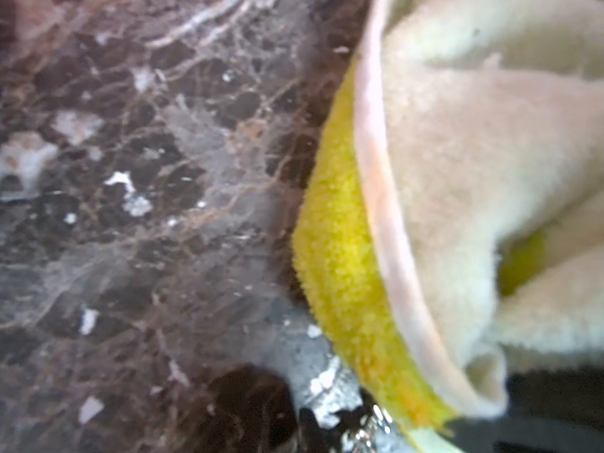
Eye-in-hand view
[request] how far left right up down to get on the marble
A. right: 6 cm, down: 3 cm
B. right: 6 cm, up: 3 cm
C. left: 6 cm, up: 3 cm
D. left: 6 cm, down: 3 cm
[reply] C. left: 6 cm, up: 3 cm
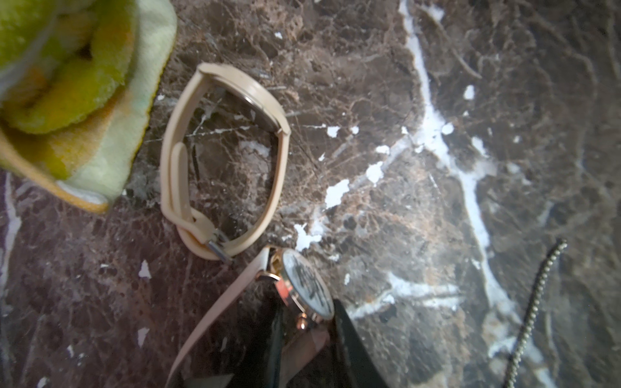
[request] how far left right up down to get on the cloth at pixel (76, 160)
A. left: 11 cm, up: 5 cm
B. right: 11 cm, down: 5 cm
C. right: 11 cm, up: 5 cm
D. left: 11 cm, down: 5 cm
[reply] A. left: 11 cm, up: 5 cm
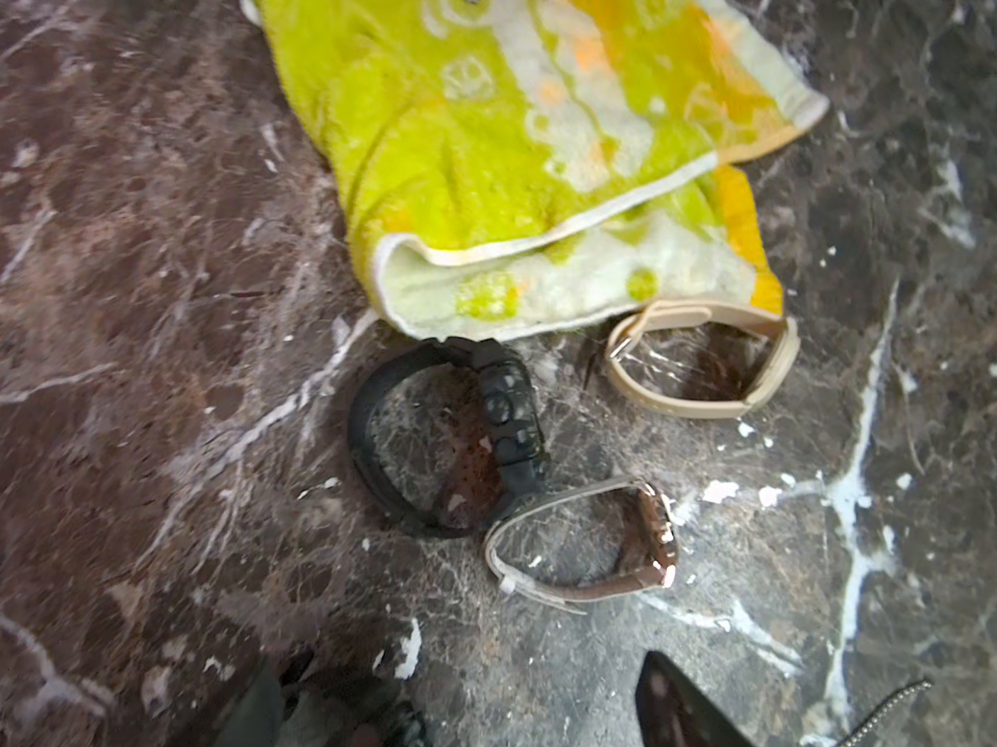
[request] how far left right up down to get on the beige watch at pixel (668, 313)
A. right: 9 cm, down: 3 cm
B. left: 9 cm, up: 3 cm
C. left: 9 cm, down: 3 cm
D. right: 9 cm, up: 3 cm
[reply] D. right: 9 cm, up: 3 cm
